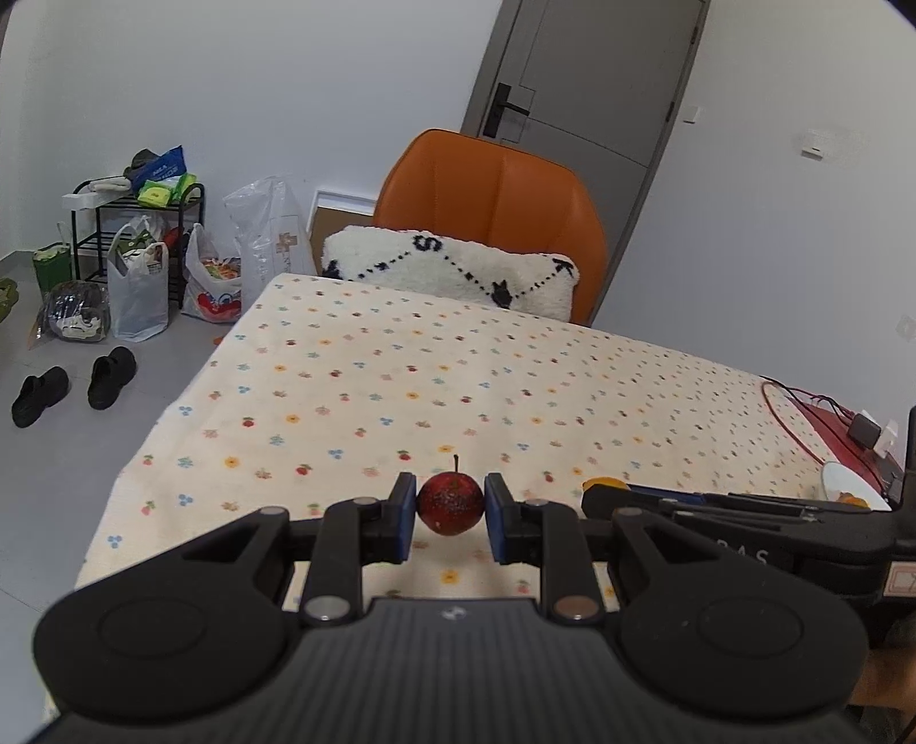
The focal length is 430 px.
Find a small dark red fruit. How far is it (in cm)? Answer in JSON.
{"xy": [450, 502], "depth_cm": 13.6}
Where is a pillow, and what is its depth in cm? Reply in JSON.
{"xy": [408, 259], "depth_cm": 64.7}
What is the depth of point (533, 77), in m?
1.343
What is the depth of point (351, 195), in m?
1.577
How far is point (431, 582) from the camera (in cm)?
16.9
